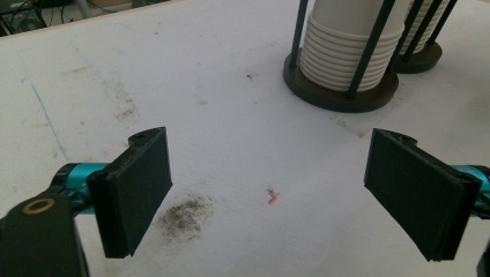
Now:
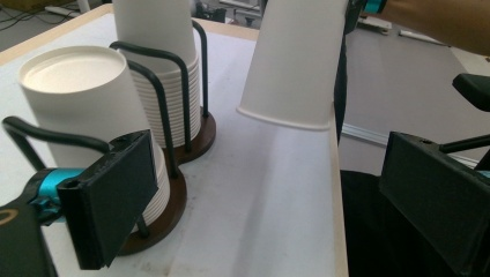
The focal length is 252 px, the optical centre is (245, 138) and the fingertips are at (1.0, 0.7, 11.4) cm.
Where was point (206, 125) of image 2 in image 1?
[430, 49]
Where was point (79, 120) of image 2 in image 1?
out of view
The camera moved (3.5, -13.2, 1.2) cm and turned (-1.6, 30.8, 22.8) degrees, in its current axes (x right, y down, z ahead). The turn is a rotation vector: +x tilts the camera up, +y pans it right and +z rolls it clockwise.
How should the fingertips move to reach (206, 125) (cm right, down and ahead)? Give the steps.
Match in image 1: (430, 49)
Lens distortion: small
Without the rotation = (430, 49) rotated by (1.6, -30.8, -22.8) degrees = (233, 26)
Shift in y = 26 - 125 = -99 px
Pixels from centre = 26 - 138 = -112 px
Depth = (focal length * move down - pixels from centre * move ahead) / shift = (252 * (-13.2) - (-112) * 1.2) / (-99) = (-3326.4 - (-134.4)) / (-99) = -3192 / (-99) = 32.2 cm
Right of the camera = (x - centre x) * depth / focal length = (206 - 245) * 32.2 / 252 = -5.0 cm
Down from the camera = (y - centre y) * depth / focal length = (125 - 138) * 32.2 / 252 = -1.7 cm
From the fingertips = (right, down, depth) - fingertips = (-5.0, -1.7, 32.2) - (1.0, 0.7, 11.4) = (-6.0, -2.4, 20.8) cm
Between the fingers? no
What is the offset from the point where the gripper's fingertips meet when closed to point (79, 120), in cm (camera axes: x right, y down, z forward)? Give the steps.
Match in image 1: out of view, so can't triangulate
Depth ≈ 13.2 cm
Right of the camera = (x - centre x) * depth / focal length = (79 - 245) * 13.2 / 252 = -8.7 cm
Down from the camera = (y - centre y) * depth / focal length = (120 - 138) * 13.2 / 252 = -0.9 cm
From the fingertips = (right, down, depth) - fingertips = (-8.7, -0.9, 13.2) - (1.0, 0.7, 11.4) = (-9.7, -1.6, 1.8) cm
Between the fingers? no
